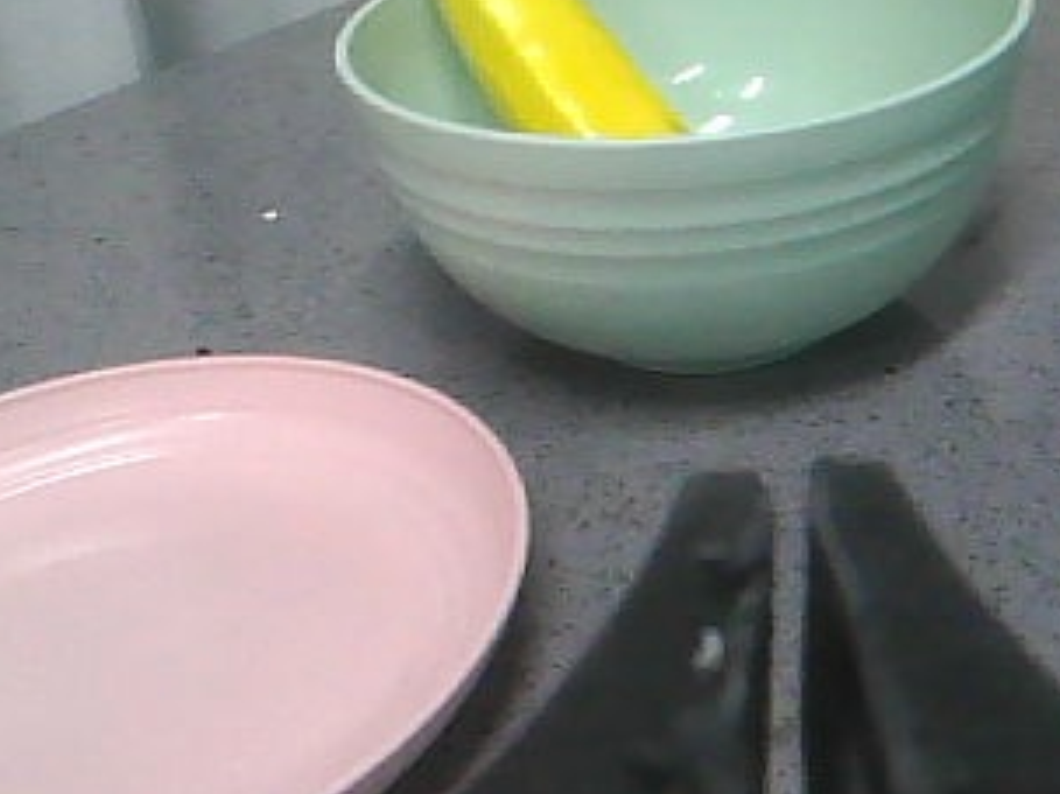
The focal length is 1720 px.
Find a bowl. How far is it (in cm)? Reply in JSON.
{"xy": [830, 50], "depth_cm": 57.9}
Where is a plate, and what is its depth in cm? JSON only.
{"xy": [47, 669], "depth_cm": 38.6}
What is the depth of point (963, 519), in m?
0.43
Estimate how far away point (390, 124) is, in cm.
43.8
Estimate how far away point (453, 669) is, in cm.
36.3
